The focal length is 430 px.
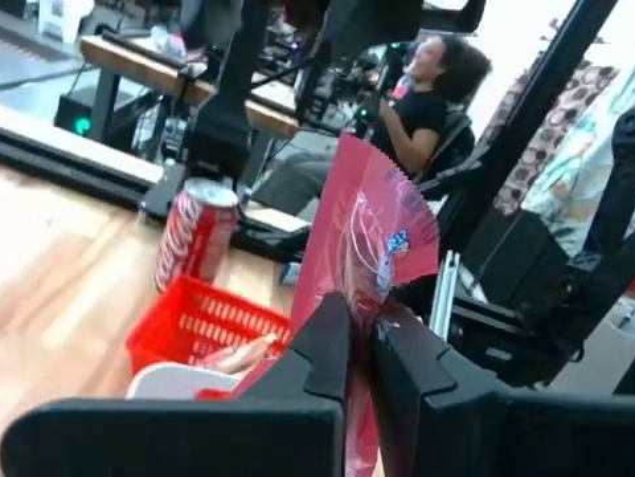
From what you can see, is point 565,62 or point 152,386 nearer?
point 152,386

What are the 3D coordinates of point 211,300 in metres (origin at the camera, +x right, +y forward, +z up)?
(-0.102, 0.410, -0.059)

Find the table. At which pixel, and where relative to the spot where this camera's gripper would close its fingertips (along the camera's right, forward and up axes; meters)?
(64, 285), offset (-0.256, 0.303, -0.026)

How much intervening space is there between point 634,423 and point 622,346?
3918 millimetres

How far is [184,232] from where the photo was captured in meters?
0.417

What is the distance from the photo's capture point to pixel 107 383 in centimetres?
34.0

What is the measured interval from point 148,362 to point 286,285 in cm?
27.4

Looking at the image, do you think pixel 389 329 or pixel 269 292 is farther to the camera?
pixel 269 292

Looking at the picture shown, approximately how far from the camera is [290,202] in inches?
87.67

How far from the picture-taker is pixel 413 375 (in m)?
0.066

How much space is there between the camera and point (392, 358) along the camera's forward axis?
0.074 meters

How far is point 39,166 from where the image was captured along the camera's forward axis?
1.825ft

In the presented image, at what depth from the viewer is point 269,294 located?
0.541 m

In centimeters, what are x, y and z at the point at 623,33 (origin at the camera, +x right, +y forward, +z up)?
(236.5, 328.6, 157.8)

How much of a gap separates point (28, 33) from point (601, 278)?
18.438 feet

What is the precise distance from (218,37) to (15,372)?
291 mm

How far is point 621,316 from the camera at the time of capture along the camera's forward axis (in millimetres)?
3510

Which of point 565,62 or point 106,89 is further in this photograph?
point 106,89
